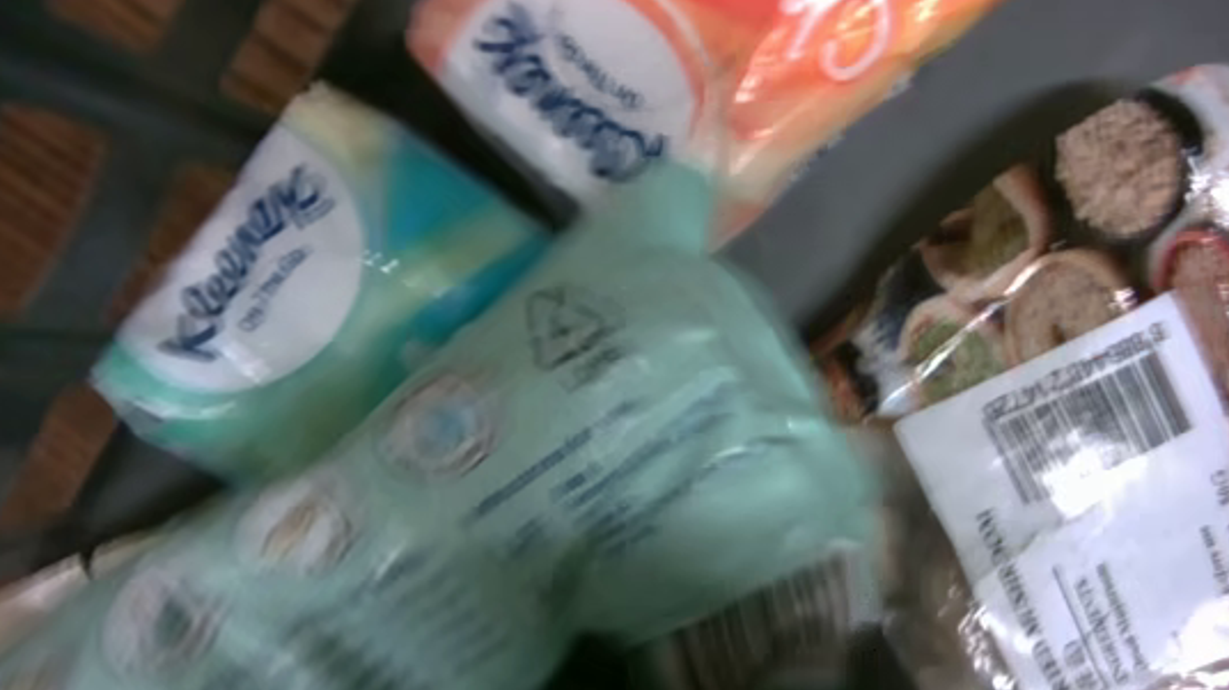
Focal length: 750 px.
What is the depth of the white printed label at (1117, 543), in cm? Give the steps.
True size ≈ 4.7 cm
Opposite edges: (1033, 360), (1177, 673)
Size in the image = √((1177 - 1033)² + (673 - 360)²) = 345 px
Depth = focal length × true size / size in the image = 750 × 4.7 / 345 = 10.2 cm
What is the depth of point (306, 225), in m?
0.103
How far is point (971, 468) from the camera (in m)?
0.100
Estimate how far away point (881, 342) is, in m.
0.104
